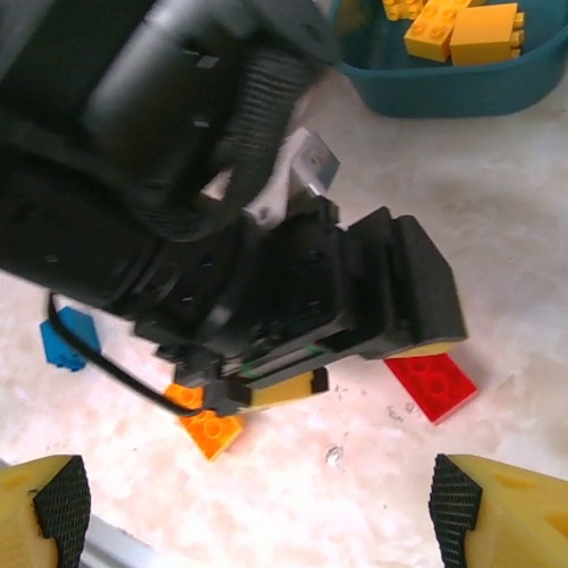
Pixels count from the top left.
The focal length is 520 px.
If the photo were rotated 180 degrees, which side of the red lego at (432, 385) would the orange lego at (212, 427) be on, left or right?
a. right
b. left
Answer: a
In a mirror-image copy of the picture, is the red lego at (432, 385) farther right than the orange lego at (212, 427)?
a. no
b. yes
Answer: a
